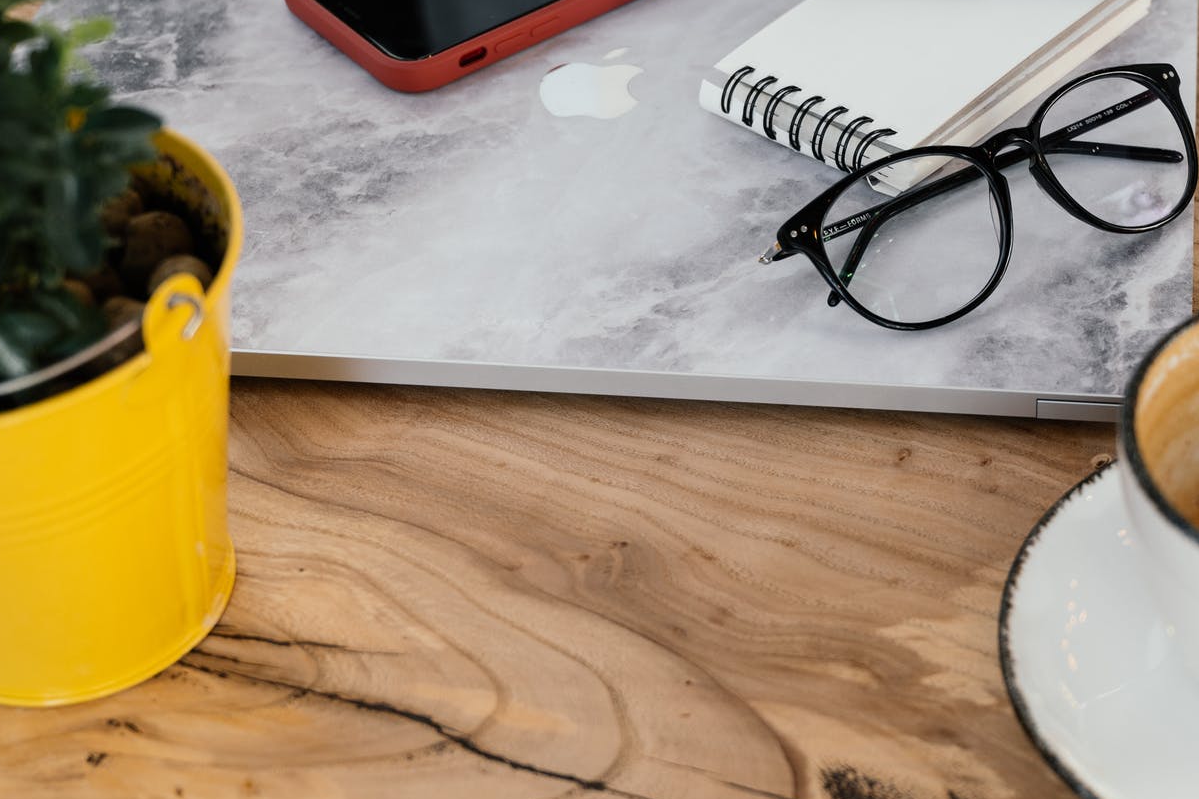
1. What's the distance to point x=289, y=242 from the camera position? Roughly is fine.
Approx. 60 centimetres
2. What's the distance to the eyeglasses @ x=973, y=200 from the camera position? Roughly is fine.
Approx. 60 centimetres
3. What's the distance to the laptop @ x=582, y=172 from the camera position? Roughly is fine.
Approx. 62 centimetres
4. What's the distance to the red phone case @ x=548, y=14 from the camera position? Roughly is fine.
Approx. 66 centimetres
